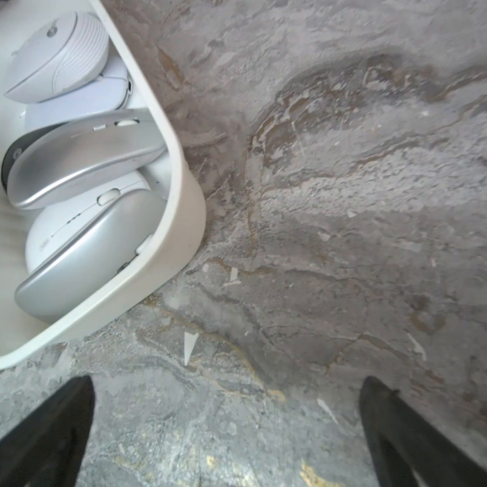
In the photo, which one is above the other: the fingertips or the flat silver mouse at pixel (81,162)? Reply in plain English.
The flat silver mouse at pixel (81,162) appears above the fingertips in the photo.
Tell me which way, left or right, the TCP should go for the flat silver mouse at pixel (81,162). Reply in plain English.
Measured against the claw, the flat silver mouse at pixel (81,162) lies left.
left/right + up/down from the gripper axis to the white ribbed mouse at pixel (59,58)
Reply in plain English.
The sideways and vertical offset from the gripper's axis to the white ribbed mouse at pixel (59,58) is 116 mm to the left and 98 mm up.
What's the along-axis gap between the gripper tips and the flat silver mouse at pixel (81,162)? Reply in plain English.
Along the tool axis, the flat silver mouse at pixel (81,162) sits beyond the tool tip by 101 mm.
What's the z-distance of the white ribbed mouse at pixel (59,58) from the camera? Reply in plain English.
The photo places the white ribbed mouse at pixel (59,58) at a depth of 196 mm.
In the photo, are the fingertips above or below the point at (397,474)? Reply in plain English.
In the photo, the fingertips are above the point at (397,474).
